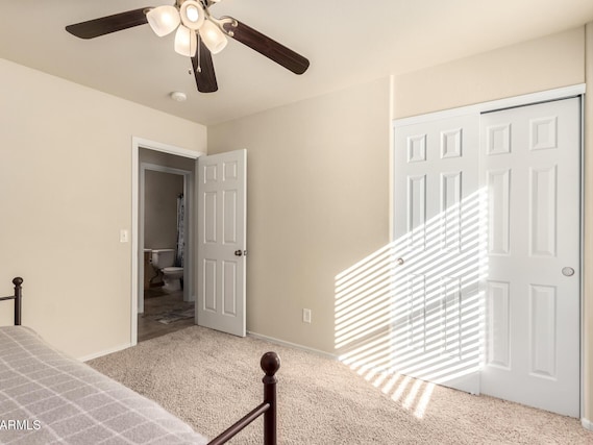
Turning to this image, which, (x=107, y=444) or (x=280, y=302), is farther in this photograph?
(x=280, y=302)

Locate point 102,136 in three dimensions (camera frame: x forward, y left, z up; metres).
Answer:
(2.96, 1.76, 0.79)

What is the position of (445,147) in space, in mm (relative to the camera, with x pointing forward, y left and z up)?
(2421, -1122, 564)

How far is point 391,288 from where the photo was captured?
2.62 m

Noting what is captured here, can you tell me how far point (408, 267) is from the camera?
2.57 meters

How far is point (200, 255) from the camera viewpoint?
3844mm

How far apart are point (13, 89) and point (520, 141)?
3.66m

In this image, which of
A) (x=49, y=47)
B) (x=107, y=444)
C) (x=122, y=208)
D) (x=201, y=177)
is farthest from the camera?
(x=201, y=177)

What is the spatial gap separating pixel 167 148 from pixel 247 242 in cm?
132

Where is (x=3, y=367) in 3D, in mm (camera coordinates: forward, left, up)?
(1275, 1141, -565)

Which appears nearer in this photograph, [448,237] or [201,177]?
[448,237]

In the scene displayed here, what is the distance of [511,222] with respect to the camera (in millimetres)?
2213

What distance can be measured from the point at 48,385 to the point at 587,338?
2.70 m

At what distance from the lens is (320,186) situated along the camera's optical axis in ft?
9.84

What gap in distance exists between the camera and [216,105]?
3.28 meters

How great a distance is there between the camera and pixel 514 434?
1833 mm

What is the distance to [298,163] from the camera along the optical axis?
10.3 ft

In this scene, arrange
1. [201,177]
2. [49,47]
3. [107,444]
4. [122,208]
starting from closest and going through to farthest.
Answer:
[107,444]
[49,47]
[122,208]
[201,177]

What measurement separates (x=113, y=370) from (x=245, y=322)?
125 centimetres

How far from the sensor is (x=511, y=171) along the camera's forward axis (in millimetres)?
2205

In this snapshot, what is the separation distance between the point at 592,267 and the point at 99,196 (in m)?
3.70

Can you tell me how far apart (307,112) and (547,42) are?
1823mm

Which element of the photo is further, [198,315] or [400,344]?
[198,315]
